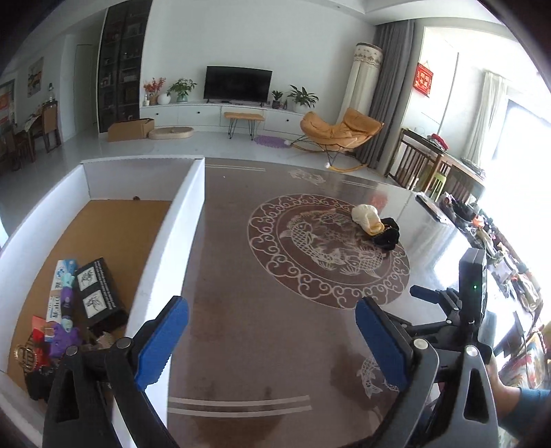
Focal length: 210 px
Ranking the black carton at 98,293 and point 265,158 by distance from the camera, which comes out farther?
Point 265,158.
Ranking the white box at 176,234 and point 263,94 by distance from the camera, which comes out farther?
Point 263,94.
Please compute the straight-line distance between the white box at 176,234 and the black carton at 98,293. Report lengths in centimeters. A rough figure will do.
13 cm.
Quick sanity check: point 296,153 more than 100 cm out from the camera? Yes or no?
Yes.
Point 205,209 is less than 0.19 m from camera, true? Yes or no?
No.
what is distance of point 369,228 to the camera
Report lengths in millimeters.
415 mm.
